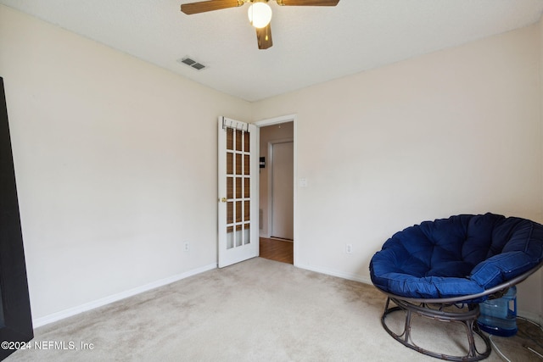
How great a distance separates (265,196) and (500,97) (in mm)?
4069

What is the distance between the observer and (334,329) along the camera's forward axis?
2008 mm

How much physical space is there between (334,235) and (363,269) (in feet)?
1.67

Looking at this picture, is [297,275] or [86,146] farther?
[297,275]

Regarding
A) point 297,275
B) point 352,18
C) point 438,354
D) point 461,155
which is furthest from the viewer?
point 297,275

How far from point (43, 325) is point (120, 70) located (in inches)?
93.4

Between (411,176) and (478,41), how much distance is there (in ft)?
4.51

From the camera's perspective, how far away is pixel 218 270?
3402 mm

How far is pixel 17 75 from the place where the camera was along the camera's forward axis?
6.46ft

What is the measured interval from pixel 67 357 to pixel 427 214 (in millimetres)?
3200

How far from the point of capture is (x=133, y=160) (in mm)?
2666

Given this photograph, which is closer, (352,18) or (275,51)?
(352,18)

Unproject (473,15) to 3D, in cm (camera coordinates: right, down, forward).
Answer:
(161, -132, 203)

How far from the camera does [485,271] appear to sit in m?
1.56

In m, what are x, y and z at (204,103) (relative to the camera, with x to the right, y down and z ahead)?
(-0.91, -1.05, 3.42)

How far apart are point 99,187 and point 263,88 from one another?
234cm

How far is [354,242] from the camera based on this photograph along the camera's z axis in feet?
10.1

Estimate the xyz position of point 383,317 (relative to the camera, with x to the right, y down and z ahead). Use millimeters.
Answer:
(926, 1134, 2102)

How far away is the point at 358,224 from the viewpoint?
3045 mm

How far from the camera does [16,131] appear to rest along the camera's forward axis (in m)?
1.96

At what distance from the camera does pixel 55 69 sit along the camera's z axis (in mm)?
2160

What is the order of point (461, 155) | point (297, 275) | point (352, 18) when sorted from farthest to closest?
point (297, 275) → point (461, 155) → point (352, 18)

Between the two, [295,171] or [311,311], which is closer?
[311,311]
